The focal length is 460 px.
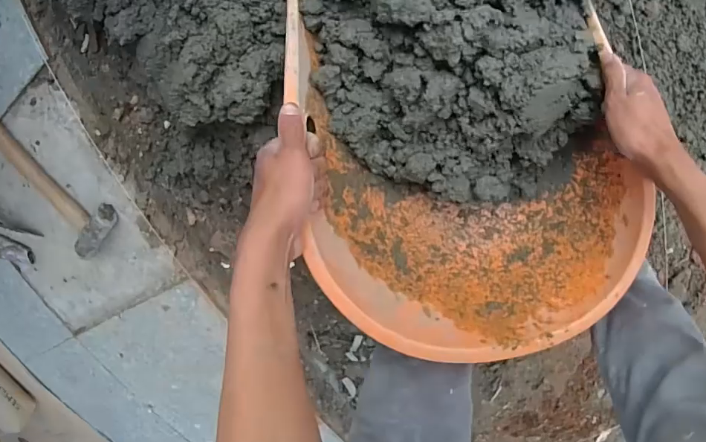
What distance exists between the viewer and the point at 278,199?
1.160 feet

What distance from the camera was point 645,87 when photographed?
1.087 feet

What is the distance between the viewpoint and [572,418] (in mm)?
925

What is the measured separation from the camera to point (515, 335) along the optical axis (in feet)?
1.364

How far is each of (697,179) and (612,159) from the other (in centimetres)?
14.5

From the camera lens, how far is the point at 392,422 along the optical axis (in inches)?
17.03

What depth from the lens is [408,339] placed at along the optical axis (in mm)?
400

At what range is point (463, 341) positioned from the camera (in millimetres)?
428

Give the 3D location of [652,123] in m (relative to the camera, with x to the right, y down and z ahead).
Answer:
(0.248, -0.090, 0.321)

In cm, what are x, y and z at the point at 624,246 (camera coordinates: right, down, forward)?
(27.3, 2.1, 40.4)

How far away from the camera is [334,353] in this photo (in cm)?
82.2

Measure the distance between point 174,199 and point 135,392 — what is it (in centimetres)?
49.3

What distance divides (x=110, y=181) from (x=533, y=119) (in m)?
0.564

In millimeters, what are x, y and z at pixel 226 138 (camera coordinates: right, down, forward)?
(-168, -109, 582)

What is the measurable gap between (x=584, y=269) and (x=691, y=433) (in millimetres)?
215

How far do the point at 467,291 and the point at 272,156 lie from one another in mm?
266

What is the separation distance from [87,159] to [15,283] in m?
0.387

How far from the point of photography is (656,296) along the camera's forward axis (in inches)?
16.26
